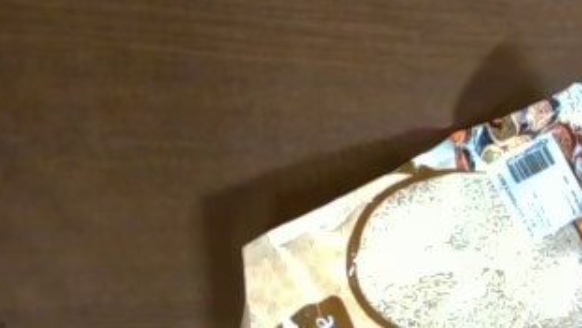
### I'm curious how wide the barcode label located at [532, 175] is.
0.039 m

